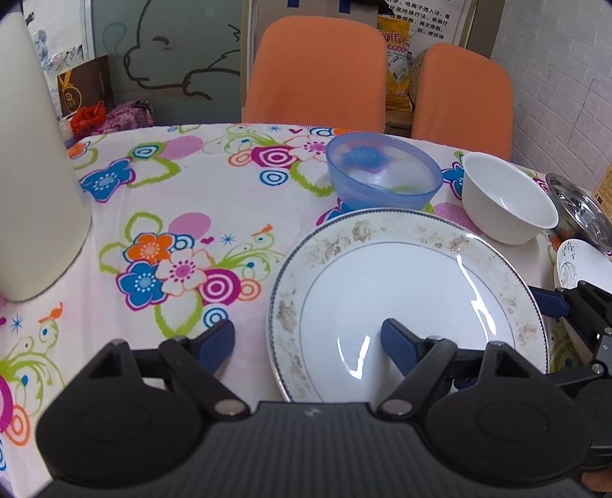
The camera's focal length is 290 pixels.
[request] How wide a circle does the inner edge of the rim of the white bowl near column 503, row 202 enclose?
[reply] Roughly 0.102 m
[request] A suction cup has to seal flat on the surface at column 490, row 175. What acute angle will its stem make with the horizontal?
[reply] Roughly 33°
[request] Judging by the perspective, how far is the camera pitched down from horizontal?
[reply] Roughly 48°
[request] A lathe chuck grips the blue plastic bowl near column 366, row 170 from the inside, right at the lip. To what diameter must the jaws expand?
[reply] Roughly 0.091 m
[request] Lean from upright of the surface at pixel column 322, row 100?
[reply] Roughly 16°
